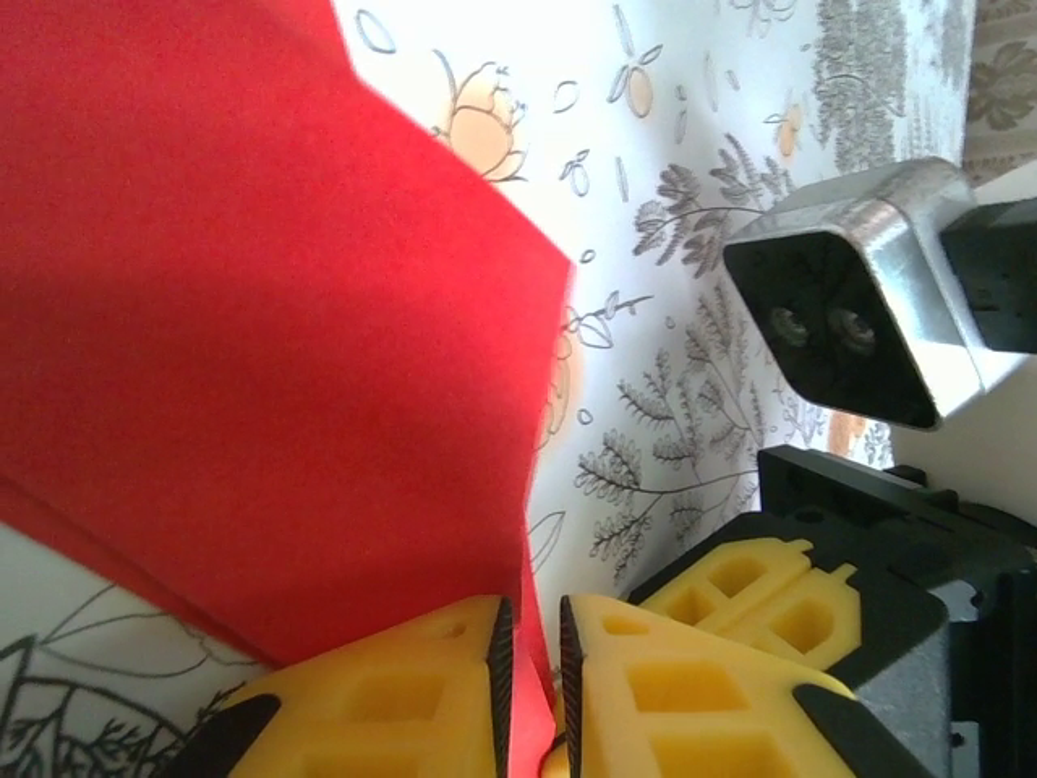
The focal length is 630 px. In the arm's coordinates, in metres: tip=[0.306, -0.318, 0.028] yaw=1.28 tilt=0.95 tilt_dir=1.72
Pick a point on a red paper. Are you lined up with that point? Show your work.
Red paper: pixel (279, 323)
Going straight down, the gripper lands at: (504, 609)
Offset right in the picture: about -0.034 m
Offset up in the picture: about 0.044 m
Picture right, in the arm's axes = (cos(yaw), sin(yaw)) = (cos(1.28), sin(1.28)) = (0.287, 0.958)
Picture up, in the arm's axes = (-sin(yaw), cos(yaw)) = (-0.958, 0.287)
Move = offset right * picture right + offset up * picture up = -0.034 * (0.287, 0.958) + 0.044 * (-0.958, 0.287) = (-0.052, -0.020) m
Target = tip + move = (0.306, -0.318) + (-0.052, -0.020) = (0.254, -0.338) m
Length of the move = sqrt((-0.052)^2 + (-0.020)^2) = 0.056 m
Lined up (within 0.02 m)? 0.056 >= 0.02, so no
